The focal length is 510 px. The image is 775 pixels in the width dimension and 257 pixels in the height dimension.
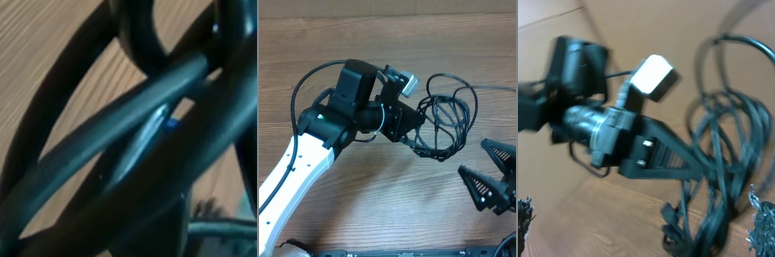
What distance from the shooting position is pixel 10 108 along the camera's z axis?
1.410ft

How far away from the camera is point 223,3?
82 millimetres

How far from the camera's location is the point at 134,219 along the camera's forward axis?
0.226ft

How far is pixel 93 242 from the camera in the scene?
7.2 cm

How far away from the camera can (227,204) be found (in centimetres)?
63.0

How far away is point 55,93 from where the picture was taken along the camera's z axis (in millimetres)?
90

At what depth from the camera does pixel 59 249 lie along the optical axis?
73 mm

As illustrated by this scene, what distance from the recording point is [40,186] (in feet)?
0.257

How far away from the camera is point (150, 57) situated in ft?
0.278
